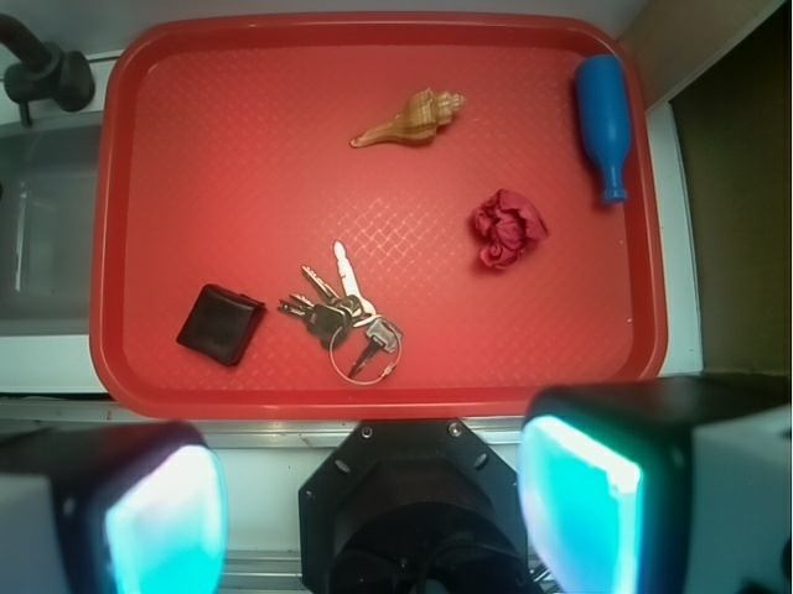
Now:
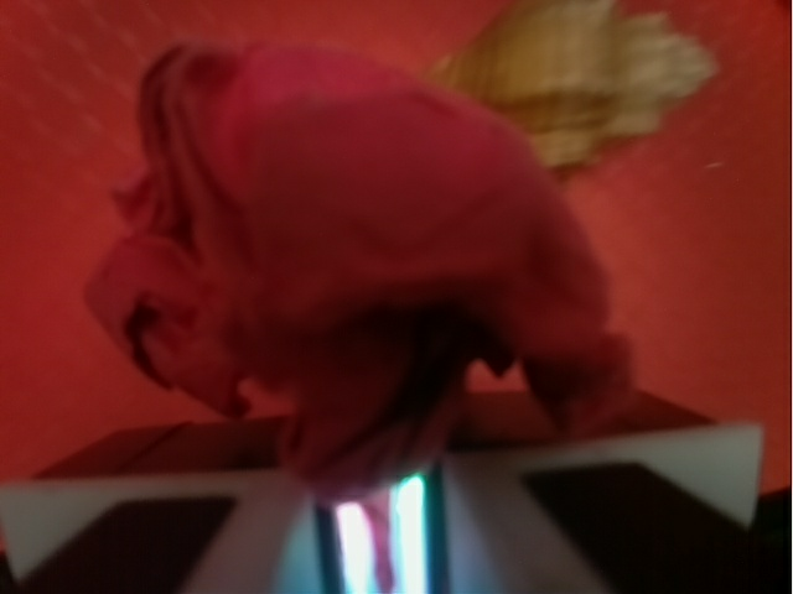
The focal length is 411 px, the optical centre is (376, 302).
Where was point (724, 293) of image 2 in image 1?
[478, 152]
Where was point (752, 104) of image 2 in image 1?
[491, 92]
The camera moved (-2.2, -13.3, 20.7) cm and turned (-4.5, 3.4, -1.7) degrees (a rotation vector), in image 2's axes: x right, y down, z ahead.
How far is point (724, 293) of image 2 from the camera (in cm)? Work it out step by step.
Match in image 1: (478, 152)
Lens distortion: too large to triangulate
Depth by eye ≈ 9.3 cm
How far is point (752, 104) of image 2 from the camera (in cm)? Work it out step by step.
Match in image 1: (491, 92)
Lens distortion: too large to triangulate
Depth by eye ≈ 9.4 cm
